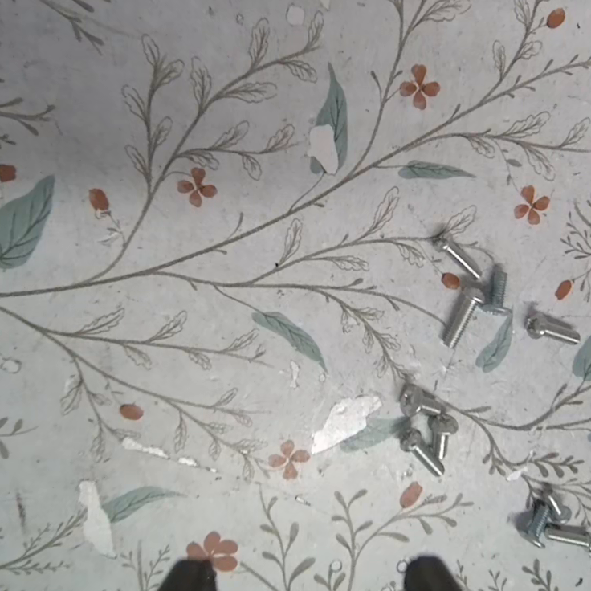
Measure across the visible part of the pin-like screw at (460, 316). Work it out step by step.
Physical span ~ 2.3 cm
Endpoints: (445, 345), (476, 289)
Span in pixels = sqrt((476 - 445)**2 + (345 - 289)**2) = 64 px
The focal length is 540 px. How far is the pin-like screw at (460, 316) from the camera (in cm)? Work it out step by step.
Distance = focal length * physical span / span in pixels = 540 * 2.3 / 64 = 19.4 cm
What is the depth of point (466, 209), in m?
0.203
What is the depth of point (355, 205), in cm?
19.6
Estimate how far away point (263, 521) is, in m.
0.210
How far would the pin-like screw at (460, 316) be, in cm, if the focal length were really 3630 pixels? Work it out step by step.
Distance = focal length * physical span / span in pixels = 3630 * 2.3 / 64 = 130.5 cm
